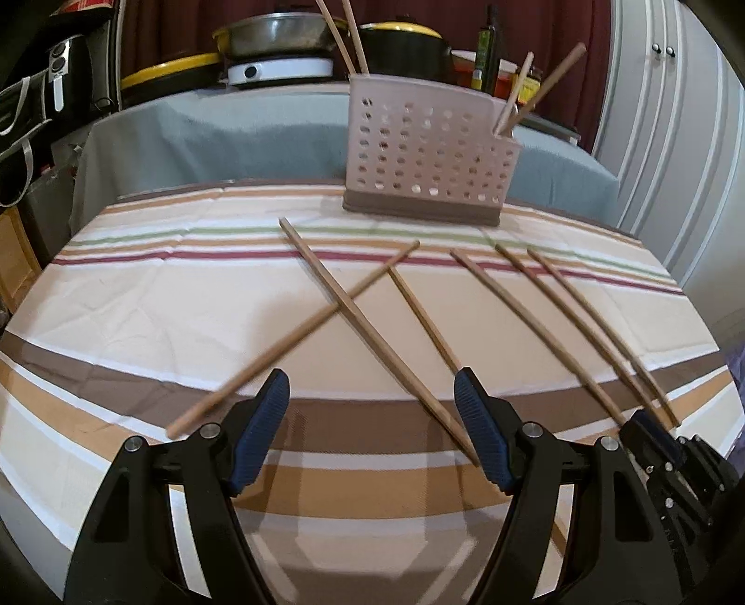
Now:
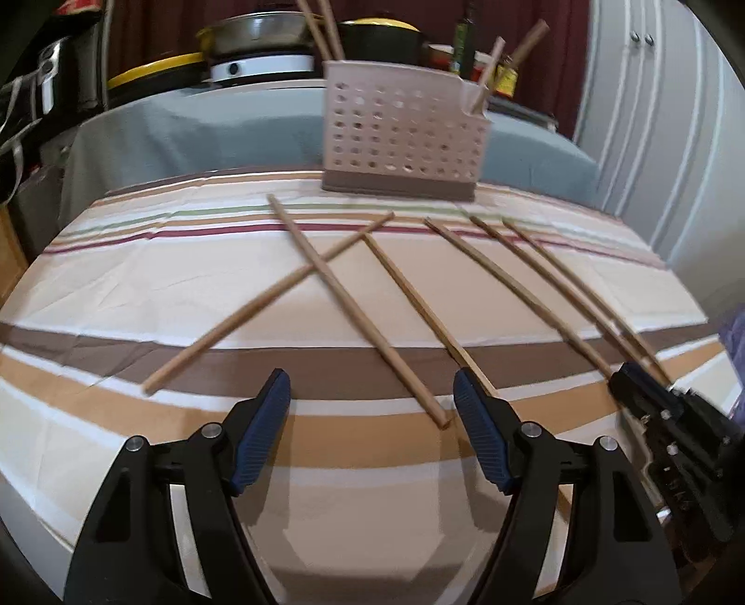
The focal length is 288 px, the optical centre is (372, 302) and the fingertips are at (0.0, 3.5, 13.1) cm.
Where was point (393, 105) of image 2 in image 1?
[420, 125]
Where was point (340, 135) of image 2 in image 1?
[364, 154]
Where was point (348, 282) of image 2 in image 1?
[375, 323]
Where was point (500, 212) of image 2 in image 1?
[524, 239]
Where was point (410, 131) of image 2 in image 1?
[438, 152]
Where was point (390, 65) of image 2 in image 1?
[419, 83]
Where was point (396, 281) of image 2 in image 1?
[422, 323]
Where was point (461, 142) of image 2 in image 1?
[489, 165]
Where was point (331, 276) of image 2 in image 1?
[360, 316]
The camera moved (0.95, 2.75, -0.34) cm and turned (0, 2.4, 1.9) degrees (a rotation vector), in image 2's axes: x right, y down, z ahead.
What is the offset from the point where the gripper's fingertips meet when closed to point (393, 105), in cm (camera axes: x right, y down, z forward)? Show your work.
In image 1: (420, 125)
Lens distortion: too large to triangulate
Depth ≈ 23.2 cm
Right of the camera ≈ 2.1 cm
Down from the camera ≈ -19.1 cm
From the fingertips = (right, down, depth) - fingertips = (2.1, -19.1, 23.2) - (0.0, 3.5, 13.1) = (2.1, -22.6, 10.1) cm
Between the fingers? no
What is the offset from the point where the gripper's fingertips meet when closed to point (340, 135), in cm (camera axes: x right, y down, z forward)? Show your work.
In image 1: (364, 154)
Lens distortion: too large to triangulate
Depth ≈ 25.9 cm
Right of the camera ≈ -3.3 cm
Down from the camera ≈ -17.2 cm
From the fingertips = (right, down, depth) - fingertips = (-3.3, -17.2, 25.9) - (0.0, 3.5, 13.1) = (-3.3, -20.7, 12.8) cm
Between the fingers? no
